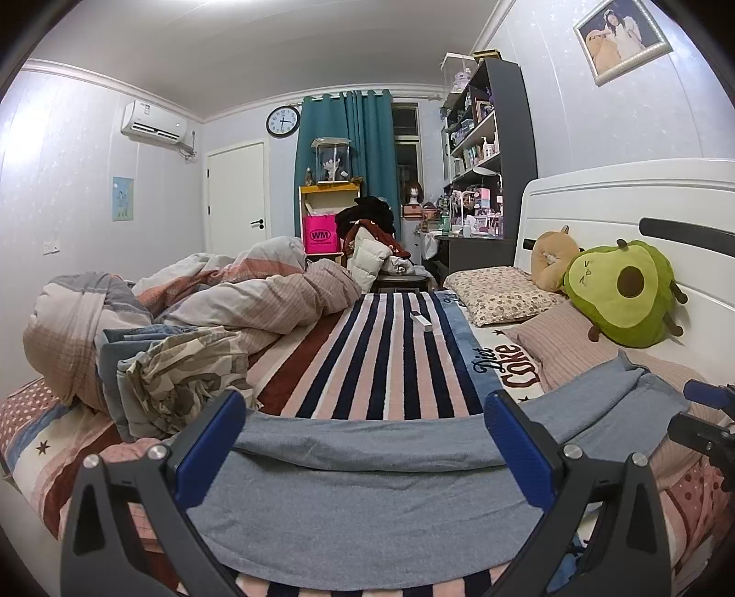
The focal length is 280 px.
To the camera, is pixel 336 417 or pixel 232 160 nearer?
pixel 336 417

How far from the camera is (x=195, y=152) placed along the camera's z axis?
8.767ft

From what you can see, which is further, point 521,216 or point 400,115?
point 400,115

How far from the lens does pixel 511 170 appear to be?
1.332 meters

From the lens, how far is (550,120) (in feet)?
3.428

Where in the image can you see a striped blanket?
(381, 358)

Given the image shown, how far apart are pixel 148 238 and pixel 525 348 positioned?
3.118 m

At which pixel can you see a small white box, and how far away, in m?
(421,320), 0.994 m

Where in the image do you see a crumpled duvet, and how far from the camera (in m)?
[221,308], 0.705 m

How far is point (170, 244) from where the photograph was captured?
2508 mm

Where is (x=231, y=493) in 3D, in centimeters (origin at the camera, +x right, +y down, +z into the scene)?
(-16.9, 23.4, 27.2)

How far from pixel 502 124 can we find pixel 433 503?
1.799 meters

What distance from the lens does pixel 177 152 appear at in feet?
7.733

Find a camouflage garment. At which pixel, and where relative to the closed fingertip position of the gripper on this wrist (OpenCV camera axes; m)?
(179, 377), offset (-0.327, 0.086, 0.279)

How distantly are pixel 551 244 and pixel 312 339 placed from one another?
102.1 centimetres

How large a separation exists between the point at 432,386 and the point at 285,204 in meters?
2.987

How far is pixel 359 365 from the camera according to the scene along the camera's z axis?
73.3 centimetres

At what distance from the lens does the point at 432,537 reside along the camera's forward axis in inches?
9.77

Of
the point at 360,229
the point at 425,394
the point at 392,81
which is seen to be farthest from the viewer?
the point at 392,81

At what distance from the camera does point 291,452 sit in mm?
359

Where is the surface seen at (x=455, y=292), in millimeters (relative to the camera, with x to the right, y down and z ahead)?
(442, -79, 1321)

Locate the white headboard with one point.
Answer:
[620, 198]

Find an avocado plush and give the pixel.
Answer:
(625, 294)
